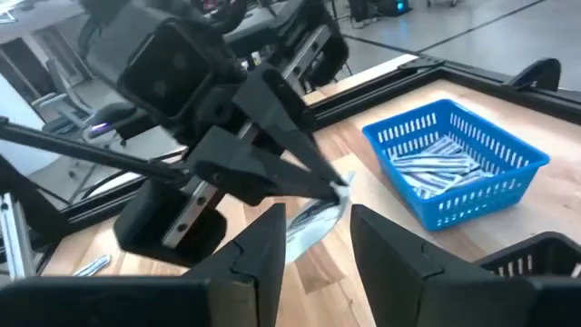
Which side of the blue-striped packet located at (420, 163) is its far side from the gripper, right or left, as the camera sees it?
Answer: right
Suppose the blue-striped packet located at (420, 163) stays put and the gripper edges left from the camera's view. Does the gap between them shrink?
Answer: no
